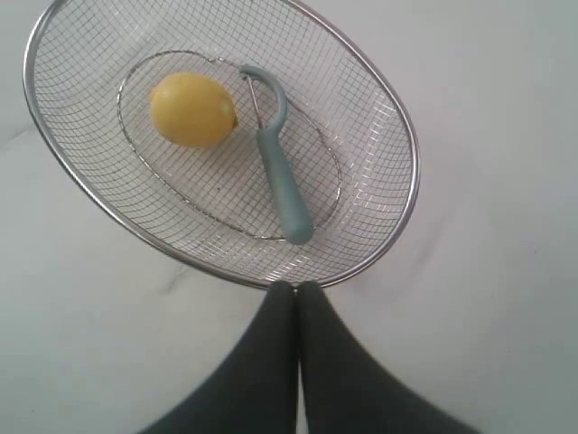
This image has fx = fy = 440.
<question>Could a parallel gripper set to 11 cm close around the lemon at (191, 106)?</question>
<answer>yes</answer>
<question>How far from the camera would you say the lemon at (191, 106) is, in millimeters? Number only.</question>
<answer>321</answer>
